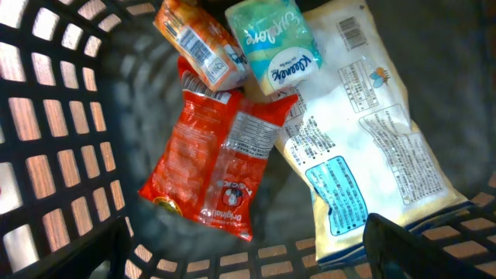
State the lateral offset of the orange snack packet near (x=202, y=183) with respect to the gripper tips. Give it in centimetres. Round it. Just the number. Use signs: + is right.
-4

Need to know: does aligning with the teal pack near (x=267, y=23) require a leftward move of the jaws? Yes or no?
no

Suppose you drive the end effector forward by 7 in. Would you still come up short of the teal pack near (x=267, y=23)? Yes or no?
no

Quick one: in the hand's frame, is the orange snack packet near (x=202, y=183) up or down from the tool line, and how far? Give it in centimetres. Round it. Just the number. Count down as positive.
5

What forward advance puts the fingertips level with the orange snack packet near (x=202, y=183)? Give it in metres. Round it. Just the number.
0.10

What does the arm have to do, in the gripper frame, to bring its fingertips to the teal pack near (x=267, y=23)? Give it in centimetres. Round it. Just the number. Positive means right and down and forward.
(1, -7, 13)

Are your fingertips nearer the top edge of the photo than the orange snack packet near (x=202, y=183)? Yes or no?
no

